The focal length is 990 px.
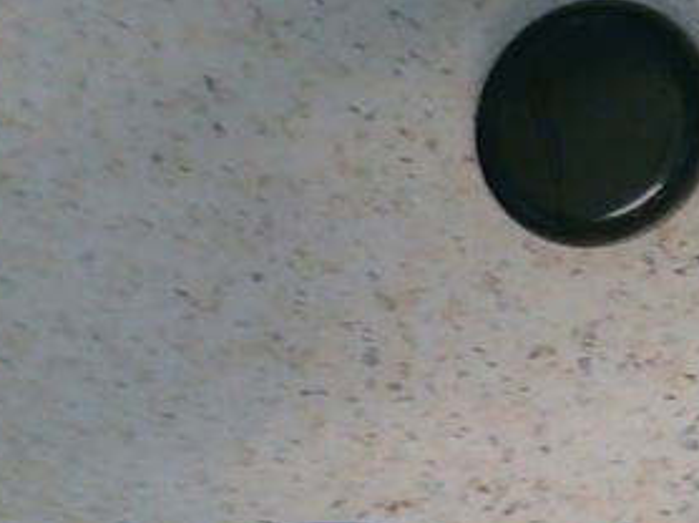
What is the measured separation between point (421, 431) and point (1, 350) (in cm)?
14.8

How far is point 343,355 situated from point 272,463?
0.127ft

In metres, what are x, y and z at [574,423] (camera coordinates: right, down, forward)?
(0.052, 0.037, 0.225)

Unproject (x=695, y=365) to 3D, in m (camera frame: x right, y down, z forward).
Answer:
(0.074, 0.023, 0.212)

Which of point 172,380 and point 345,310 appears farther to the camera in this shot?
point 172,380

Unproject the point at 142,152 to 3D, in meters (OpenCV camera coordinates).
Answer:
(-0.058, -0.030, 0.279)

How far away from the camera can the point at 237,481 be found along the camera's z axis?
0.27 m

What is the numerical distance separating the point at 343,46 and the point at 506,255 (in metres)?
0.07

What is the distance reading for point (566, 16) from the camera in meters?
0.20

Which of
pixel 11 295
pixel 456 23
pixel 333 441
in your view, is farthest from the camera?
pixel 11 295

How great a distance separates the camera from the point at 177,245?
27.6 centimetres

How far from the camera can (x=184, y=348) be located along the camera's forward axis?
277 millimetres

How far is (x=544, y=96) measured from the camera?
20.6 cm

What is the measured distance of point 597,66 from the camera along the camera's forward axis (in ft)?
0.66

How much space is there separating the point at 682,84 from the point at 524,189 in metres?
0.04

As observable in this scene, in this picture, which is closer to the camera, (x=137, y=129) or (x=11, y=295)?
(x=137, y=129)

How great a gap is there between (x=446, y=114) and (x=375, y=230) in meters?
0.03

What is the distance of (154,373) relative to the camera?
28.3 cm

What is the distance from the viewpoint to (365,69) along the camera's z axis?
0.804 ft

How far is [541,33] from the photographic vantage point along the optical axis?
0.21 metres

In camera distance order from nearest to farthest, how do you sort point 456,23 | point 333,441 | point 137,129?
point 456,23
point 333,441
point 137,129

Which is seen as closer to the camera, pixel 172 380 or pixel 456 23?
pixel 456 23
